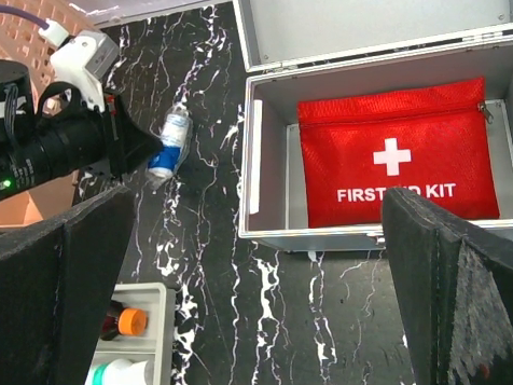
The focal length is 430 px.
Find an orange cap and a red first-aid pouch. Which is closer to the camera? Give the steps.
Orange cap: at (132, 319), depth ≈ 46.7 cm
Red first-aid pouch: at (419, 139), depth ≈ 41.3 cm
Compare the depths: 41.3 < 46.7
Closer: red first-aid pouch
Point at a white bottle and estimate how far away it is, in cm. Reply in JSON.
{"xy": [118, 380], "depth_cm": 44.2}
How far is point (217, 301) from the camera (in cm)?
47.9
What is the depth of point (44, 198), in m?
0.553
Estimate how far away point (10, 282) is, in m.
0.079
